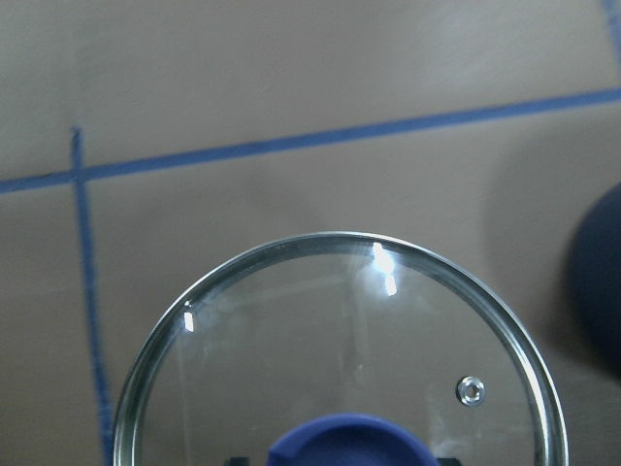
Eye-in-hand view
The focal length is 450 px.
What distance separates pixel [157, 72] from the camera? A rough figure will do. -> 35 cm
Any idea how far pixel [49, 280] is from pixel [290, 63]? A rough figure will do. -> 24 cm
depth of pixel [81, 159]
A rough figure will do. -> 34 cm
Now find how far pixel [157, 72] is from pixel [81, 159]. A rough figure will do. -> 9 cm
